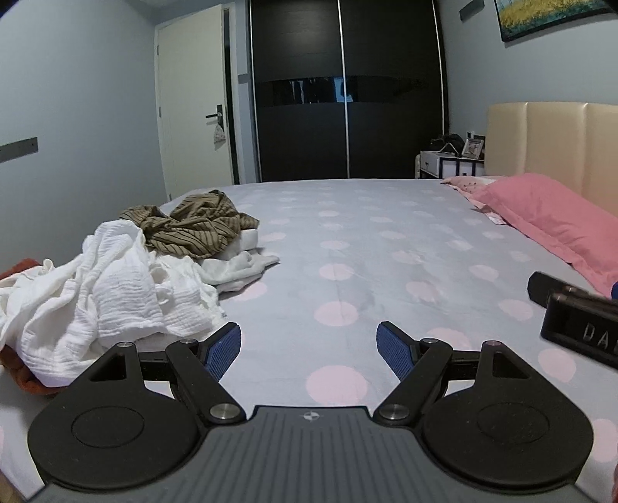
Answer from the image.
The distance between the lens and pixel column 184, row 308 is 384 mm.
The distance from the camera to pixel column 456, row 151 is 1730 mm.
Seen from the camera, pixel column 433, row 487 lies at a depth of 36 mm.
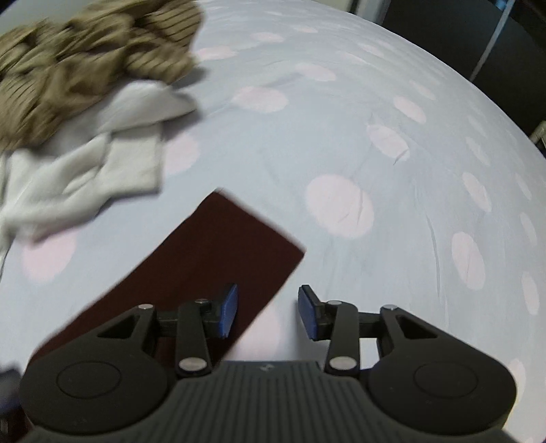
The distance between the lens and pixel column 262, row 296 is 175 mm.
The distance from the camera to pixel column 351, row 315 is 85 mm.
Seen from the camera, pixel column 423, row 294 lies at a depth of 196 mm.
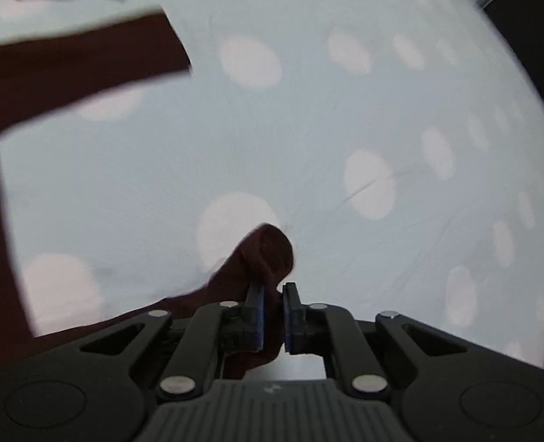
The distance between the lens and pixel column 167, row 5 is 283 mm.
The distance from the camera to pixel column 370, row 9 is 432 mm.
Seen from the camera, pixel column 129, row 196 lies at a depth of 222 mm.
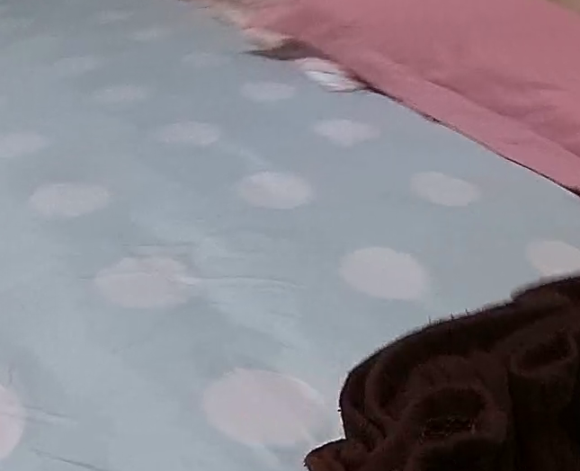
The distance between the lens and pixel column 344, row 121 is 789 mm.
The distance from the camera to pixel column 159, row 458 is 356 mm.
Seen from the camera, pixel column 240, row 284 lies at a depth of 499 mm.
